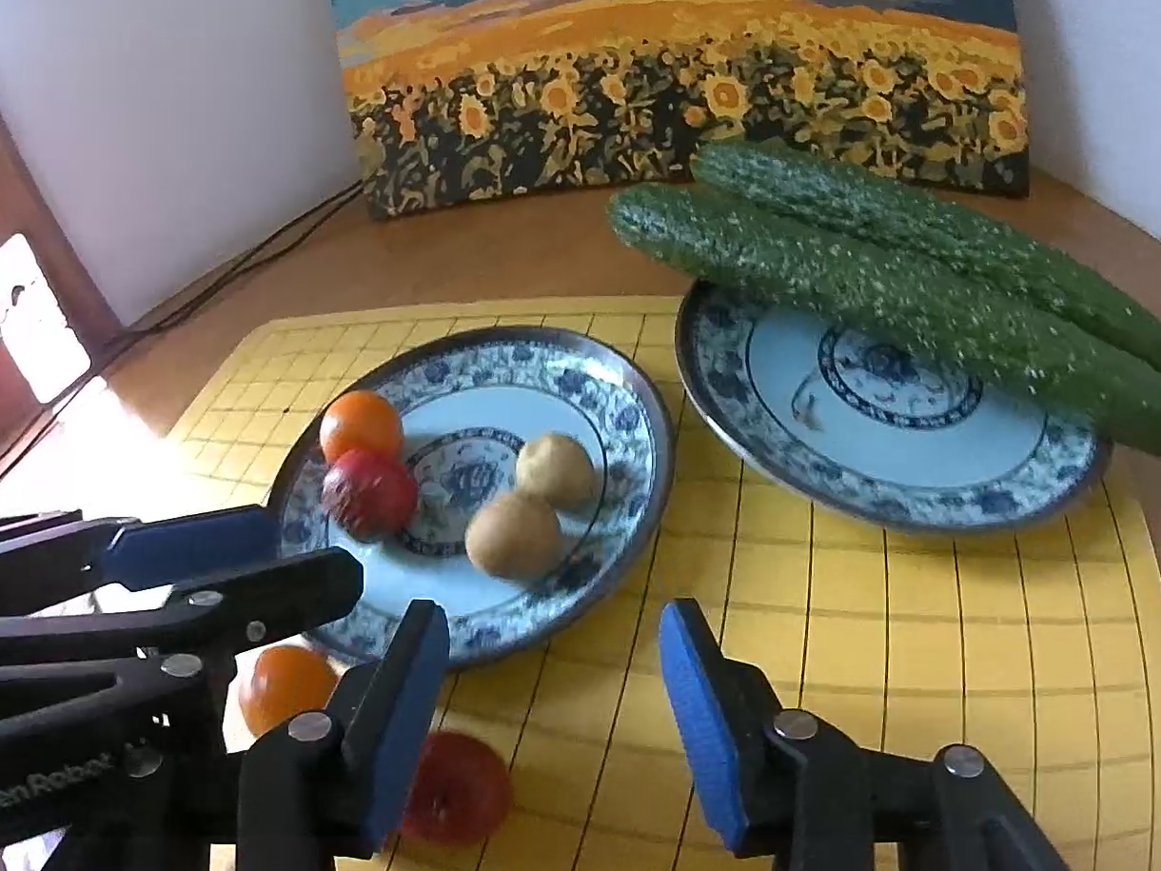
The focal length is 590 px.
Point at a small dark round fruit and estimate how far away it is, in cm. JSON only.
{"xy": [367, 491], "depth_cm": 17.5}
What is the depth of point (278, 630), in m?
0.118
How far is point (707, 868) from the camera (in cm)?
11.1
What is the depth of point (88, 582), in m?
0.120
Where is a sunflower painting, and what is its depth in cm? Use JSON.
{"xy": [558, 6], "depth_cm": 30.0}
